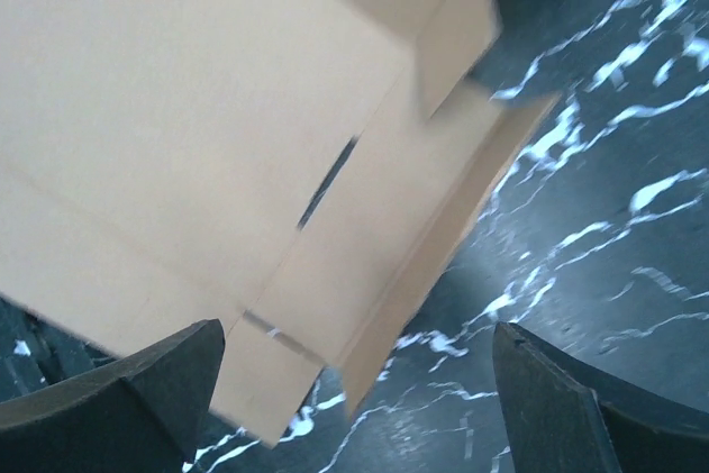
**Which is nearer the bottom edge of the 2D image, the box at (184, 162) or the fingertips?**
The fingertips are nearer the bottom of the 2D image than the box at (184, 162).

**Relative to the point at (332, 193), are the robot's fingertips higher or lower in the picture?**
In the picture, the robot's fingertips appear lower than the point at (332, 193).

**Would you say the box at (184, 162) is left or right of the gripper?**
Pretty sure it's left.

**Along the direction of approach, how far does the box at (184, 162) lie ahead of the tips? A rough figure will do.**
Close to 16 centimetres.

